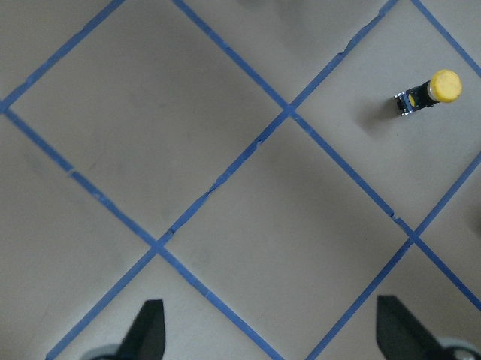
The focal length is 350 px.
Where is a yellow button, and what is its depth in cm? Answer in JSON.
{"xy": [446, 85], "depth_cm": 40.0}
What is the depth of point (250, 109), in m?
0.441
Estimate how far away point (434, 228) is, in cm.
47.7
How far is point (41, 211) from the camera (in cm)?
40.0
